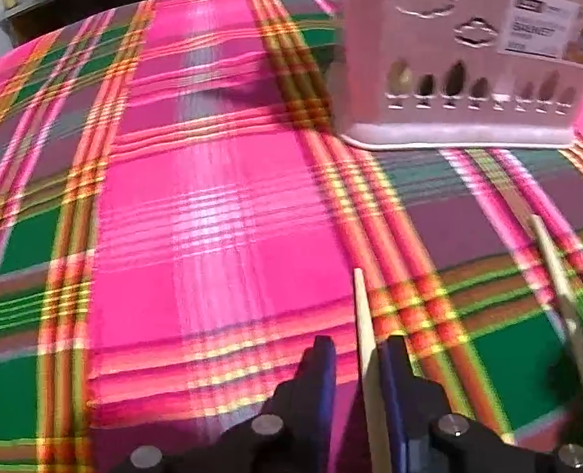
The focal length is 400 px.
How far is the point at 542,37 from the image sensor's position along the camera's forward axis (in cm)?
14.0

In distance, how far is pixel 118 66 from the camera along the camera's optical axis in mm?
286

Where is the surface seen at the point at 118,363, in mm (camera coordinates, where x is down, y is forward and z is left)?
(45, 129, 64)

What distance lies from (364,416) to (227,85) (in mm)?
212

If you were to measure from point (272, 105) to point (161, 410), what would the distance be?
0.172m

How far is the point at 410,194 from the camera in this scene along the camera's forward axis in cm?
16.7

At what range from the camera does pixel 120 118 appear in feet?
0.756

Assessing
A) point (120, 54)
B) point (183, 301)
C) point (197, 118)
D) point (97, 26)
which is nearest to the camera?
point (183, 301)

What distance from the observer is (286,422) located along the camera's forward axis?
78 mm

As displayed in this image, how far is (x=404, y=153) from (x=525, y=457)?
6.08 inches

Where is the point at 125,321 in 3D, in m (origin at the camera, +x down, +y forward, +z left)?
(0.031, 0.139, 0.064)

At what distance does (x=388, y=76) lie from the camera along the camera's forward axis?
0.165m

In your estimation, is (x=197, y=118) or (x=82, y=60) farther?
(x=82, y=60)

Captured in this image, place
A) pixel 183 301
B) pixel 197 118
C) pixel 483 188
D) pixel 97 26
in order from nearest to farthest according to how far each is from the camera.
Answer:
pixel 183 301 < pixel 483 188 < pixel 197 118 < pixel 97 26

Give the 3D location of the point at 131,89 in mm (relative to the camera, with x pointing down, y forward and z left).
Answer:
(-103, 254, 118)

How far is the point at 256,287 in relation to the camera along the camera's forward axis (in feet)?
0.475

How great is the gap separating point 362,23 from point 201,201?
0.104 metres

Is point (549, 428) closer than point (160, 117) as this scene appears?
Yes

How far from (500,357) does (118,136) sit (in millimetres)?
225

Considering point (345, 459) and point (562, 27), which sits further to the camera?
point (562, 27)

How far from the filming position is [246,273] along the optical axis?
5.87 inches

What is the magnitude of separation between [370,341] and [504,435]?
5.5cm

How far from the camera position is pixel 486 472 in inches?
2.21
